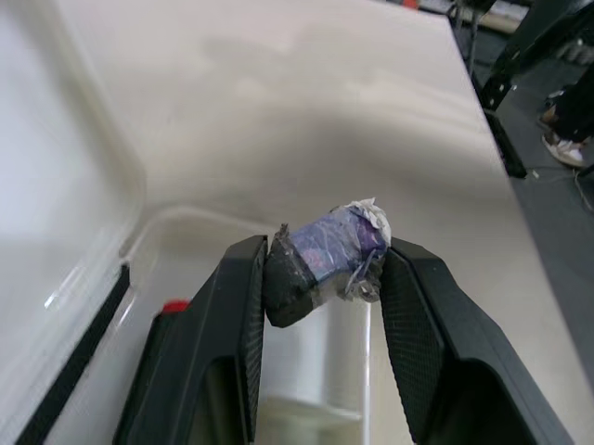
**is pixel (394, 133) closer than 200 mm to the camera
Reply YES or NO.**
NO

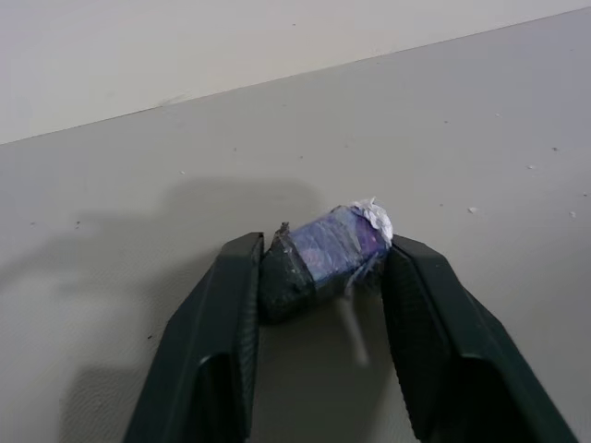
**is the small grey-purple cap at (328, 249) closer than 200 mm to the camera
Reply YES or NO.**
YES

